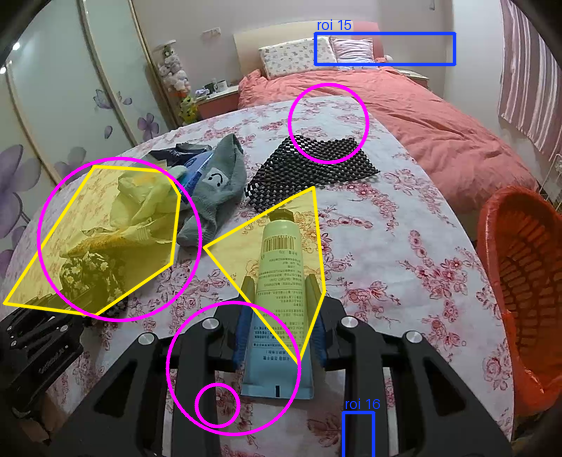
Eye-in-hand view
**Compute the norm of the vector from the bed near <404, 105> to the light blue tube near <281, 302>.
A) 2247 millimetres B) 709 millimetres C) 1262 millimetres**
C)

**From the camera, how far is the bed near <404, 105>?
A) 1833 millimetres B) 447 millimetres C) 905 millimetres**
C)

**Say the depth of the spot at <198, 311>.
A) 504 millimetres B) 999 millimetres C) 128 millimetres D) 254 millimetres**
C)

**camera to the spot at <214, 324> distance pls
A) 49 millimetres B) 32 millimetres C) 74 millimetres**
C)

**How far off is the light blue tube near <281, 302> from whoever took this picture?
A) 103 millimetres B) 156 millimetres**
A)

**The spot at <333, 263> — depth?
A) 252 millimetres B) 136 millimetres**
B)

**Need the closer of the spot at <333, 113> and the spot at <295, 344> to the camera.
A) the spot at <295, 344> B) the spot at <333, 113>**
A)

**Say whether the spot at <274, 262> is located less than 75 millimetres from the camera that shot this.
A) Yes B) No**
B)

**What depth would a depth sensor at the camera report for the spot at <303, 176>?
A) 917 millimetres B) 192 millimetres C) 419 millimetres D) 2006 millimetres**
B)

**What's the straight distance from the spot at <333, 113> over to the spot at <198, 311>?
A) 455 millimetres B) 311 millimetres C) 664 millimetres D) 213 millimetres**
B)

